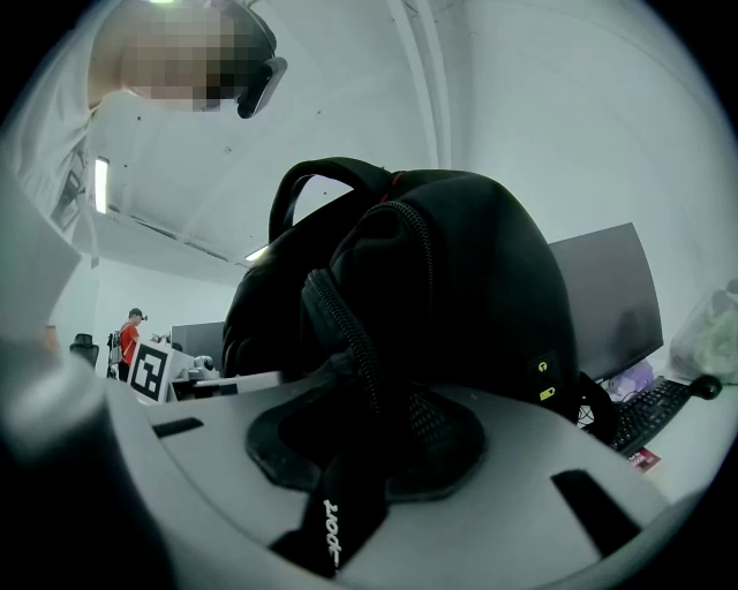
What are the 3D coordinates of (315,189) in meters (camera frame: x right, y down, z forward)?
(-0.824, -1.565, 2.371)

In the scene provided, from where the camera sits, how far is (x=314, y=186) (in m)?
2.307

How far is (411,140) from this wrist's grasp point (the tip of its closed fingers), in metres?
2.580

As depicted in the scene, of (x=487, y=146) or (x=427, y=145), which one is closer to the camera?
(x=487, y=146)

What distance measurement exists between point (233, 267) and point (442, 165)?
4662 millimetres

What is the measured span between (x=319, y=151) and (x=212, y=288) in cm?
350.5

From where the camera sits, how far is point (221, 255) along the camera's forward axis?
326.5cm

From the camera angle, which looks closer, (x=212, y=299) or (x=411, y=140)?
(x=411, y=140)

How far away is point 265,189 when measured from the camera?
2.154 meters

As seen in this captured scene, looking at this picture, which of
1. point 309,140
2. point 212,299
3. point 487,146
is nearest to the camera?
point 487,146

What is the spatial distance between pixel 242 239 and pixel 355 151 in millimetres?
2836

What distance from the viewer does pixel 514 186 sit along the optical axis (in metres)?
0.969

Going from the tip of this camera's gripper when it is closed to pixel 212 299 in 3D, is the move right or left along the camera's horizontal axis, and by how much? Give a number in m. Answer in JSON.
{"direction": "left", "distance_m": 3.372}

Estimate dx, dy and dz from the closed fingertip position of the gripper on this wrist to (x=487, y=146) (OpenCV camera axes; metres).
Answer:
(1.028, -1.315, 0.967)

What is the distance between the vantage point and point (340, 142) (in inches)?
67.13

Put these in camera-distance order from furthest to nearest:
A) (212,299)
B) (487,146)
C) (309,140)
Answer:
1. (212,299)
2. (309,140)
3. (487,146)

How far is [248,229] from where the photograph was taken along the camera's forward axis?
9.473ft

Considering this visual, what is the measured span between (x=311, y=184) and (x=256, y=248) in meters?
2.176

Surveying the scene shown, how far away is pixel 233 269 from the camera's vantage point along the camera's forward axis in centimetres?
359.5

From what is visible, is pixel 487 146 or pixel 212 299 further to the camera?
pixel 212 299

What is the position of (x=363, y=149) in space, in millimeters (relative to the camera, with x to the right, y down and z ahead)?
(-72, -1807, 1838)

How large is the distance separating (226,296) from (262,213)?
7.049ft

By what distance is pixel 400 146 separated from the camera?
1.823m

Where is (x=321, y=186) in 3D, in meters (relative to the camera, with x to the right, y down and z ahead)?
(-0.725, -1.593, 2.332)

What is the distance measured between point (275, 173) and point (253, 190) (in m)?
0.489

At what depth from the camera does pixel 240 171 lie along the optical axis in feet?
5.676
